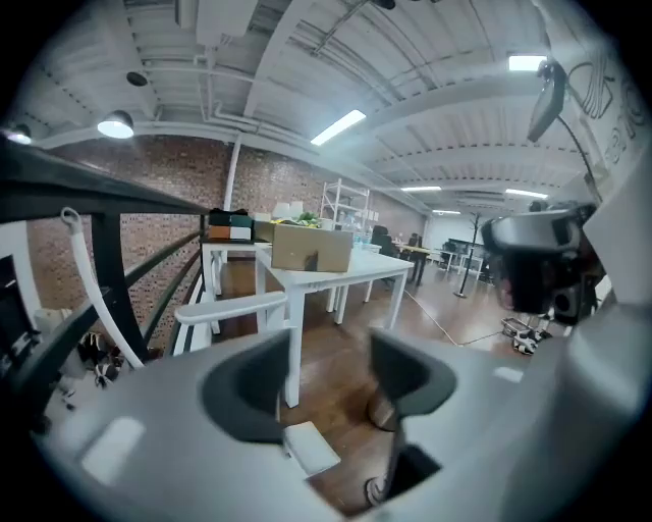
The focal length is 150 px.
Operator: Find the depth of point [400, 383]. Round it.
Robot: approximately 6 cm
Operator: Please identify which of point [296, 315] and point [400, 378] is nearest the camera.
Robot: point [400, 378]
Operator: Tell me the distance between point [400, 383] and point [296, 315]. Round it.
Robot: approximately 45 cm
